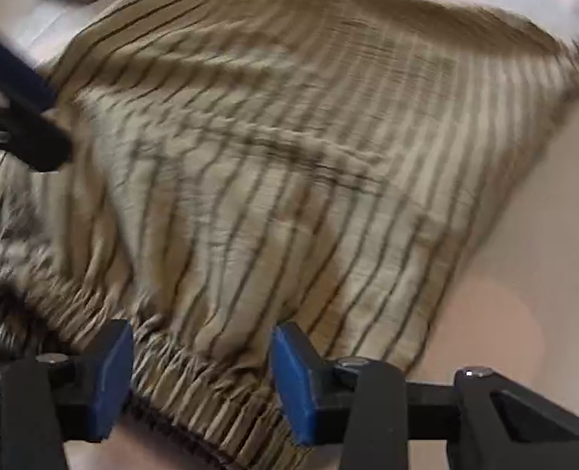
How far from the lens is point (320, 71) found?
351 mm

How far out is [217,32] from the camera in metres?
0.348

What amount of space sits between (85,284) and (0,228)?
5.9 cm

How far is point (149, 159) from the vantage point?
250mm

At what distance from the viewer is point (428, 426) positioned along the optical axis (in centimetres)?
9.4

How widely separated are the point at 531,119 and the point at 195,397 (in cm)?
27.1

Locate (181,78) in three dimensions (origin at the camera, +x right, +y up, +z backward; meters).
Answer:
(-0.062, 0.091, -0.318)

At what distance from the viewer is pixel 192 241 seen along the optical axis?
0.765ft

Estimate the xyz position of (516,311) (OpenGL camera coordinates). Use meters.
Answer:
(0.117, -0.040, -0.275)

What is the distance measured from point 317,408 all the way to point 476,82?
32.7cm

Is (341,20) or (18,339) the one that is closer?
(18,339)

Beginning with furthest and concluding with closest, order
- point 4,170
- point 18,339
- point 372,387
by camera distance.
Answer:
point 4,170, point 18,339, point 372,387

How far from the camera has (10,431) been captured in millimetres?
70

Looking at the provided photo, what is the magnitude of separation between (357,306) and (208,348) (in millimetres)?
62

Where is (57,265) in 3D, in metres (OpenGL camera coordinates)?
(-0.097, -0.014, -0.225)

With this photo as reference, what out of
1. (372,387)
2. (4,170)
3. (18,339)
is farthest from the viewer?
(4,170)

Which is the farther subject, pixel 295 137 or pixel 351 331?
pixel 295 137

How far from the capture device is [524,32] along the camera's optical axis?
41.3 cm

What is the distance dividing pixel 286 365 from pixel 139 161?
156 millimetres

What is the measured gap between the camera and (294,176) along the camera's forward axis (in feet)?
0.877

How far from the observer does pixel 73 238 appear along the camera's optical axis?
0.232m

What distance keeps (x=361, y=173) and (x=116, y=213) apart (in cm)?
11.5
